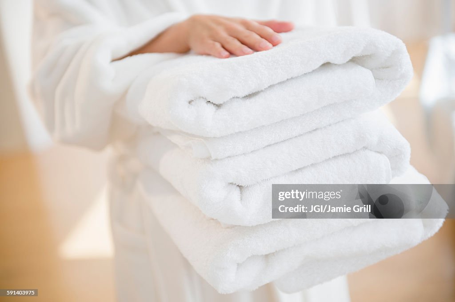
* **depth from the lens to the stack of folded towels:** 33.1 inches
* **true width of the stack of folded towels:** 15.3 inches
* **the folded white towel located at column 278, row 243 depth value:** 34.0 inches
